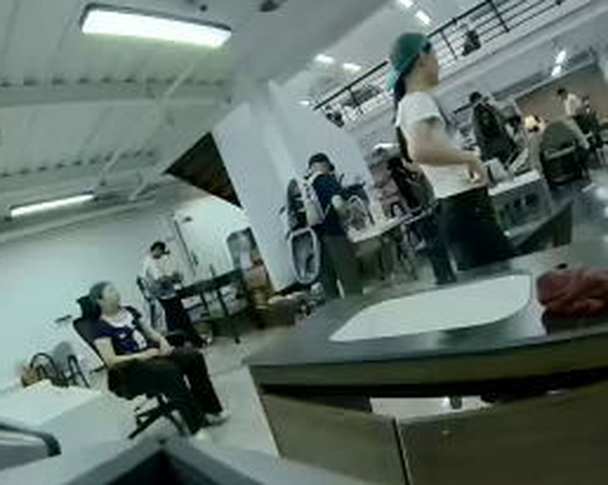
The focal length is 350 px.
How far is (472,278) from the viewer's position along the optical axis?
916 mm

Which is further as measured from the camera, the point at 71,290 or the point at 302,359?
the point at 71,290

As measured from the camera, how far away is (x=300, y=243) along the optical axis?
3074mm

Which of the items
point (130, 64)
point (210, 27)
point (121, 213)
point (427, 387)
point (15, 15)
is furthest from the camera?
point (121, 213)

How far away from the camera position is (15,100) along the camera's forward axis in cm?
199.4

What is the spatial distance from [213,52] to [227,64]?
0.34 metres

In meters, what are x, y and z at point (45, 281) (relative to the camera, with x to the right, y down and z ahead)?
(-3.334, 0.499, 3.791)

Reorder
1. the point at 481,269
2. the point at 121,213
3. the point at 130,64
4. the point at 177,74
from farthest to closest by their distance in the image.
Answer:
1. the point at 121,213
2. the point at 177,74
3. the point at 130,64
4. the point at 481,269

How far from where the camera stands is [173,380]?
6.800ft

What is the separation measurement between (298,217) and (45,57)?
2.40m

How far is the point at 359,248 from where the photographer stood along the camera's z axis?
332.4 centimetres

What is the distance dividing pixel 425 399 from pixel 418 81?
1235 mm

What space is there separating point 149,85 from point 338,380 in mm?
3334

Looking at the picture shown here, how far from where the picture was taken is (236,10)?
2693 millimetres

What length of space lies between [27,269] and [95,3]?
3687 millimetres

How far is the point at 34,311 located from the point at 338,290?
12.244 feet

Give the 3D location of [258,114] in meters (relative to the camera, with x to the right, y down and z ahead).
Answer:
(-0.446, -1.403, 3.810)

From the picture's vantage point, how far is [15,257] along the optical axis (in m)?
3.58

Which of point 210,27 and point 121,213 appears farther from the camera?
point 121,213

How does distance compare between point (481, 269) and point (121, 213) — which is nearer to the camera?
point (481, 269)

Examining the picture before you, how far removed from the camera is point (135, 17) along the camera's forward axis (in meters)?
1.80

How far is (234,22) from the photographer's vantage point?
2839 millimetres

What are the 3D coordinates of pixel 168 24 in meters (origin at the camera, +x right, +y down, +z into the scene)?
(-0.786, -1.461, 2.032)
